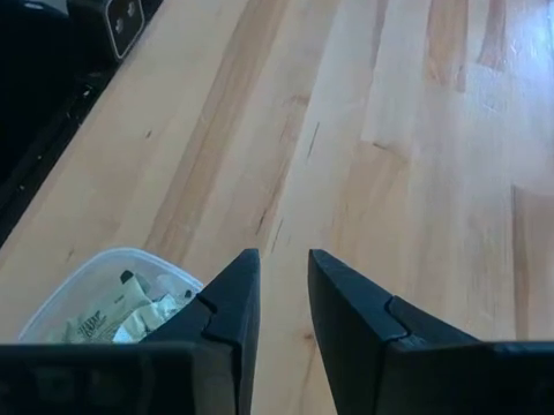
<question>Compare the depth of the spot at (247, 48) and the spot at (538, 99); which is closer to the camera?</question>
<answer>the spot at (247, 48)</answer>
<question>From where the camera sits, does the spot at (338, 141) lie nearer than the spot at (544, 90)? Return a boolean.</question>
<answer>true</answer>
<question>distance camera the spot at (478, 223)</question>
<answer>28.9 centimetres</answer>
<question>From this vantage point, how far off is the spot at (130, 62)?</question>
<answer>27.1 centimetres</answer>
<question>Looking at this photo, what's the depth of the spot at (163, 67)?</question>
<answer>27.7 centimetres</answer>
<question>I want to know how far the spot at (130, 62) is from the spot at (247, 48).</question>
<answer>9.3 centimetres</answer>
